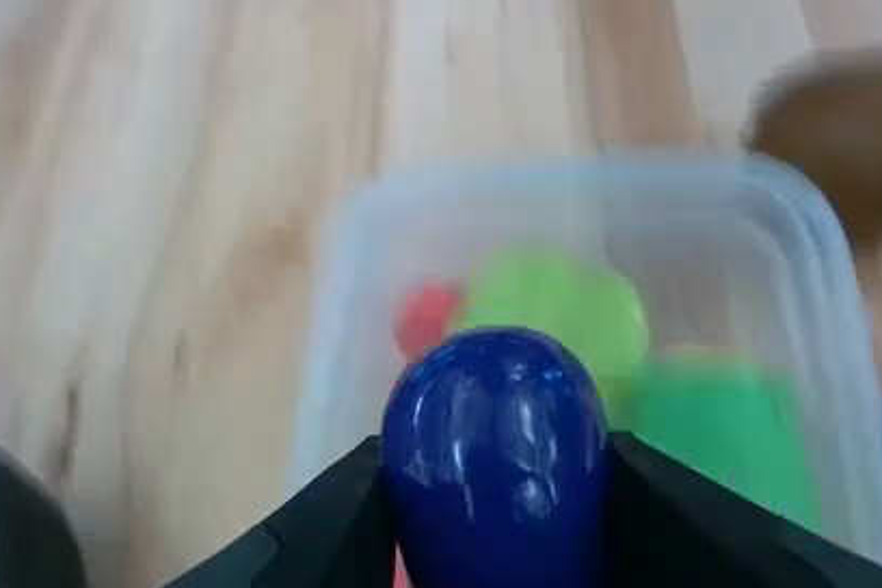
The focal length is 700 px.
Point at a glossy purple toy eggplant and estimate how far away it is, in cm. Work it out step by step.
Location: (493, 431)
Edge pixels: (401, 547), (602, 518)
Size in the image = sqrt((602 - 401)**2 + (547 - 518)**2) = 203 px
Actual size ~ 2.6 cm
Depth = focal length * actual size / size in the image = 700 * 2.6 / 203 = 9.0 cm
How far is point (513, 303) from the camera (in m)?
0.175
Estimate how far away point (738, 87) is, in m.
0.245
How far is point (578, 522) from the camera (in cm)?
8.7
